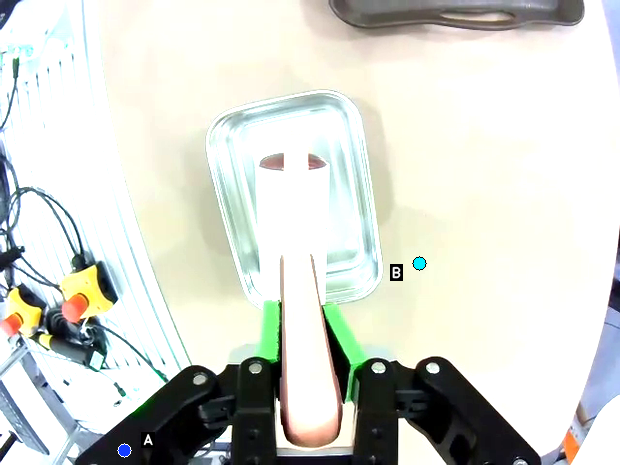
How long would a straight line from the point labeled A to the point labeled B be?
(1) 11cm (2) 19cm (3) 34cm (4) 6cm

(3)

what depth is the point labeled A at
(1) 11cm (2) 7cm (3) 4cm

(2)

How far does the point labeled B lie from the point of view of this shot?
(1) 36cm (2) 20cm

(1)

